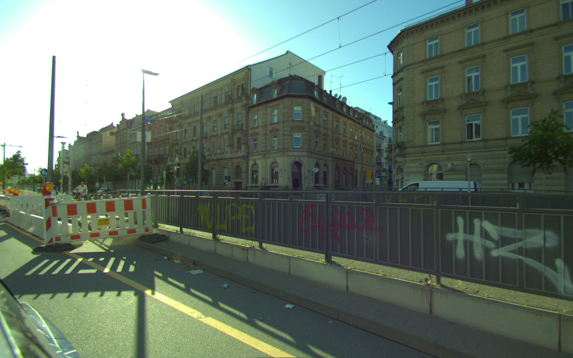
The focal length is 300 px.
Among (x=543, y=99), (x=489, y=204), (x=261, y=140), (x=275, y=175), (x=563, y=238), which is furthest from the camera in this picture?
(x=275, y=175)

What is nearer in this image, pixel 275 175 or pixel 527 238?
pixel 527 238

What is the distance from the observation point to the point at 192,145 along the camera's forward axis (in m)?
55.1

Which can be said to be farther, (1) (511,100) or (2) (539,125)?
(1) (511,100)

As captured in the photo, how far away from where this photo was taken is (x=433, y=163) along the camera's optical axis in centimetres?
2577

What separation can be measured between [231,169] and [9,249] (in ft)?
127

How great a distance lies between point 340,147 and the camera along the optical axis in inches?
1848

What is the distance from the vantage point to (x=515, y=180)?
2211cm

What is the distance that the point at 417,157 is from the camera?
1050 inches

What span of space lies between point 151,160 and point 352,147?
4308cm

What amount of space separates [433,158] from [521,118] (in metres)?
8.21

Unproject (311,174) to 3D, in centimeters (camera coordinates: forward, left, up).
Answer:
(3921, -385, 42)

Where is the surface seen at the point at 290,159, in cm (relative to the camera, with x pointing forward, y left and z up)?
(3792, -111, 234)

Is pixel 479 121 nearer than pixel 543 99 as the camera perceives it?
No

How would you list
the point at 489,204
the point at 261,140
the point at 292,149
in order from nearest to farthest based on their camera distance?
1. the point at 489,204
2. the point at 292,149
3. the point at 261,140

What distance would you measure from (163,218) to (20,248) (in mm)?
3580

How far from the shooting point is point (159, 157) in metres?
65.1

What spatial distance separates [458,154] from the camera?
24.4m

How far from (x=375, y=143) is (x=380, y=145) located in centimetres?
105

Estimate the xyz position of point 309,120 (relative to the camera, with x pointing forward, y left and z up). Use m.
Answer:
(38.70, -3.53, 7.27)

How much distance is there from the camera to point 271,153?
3975 centimetres

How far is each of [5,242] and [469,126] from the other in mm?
29001

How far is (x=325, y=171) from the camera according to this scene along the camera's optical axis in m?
42.8
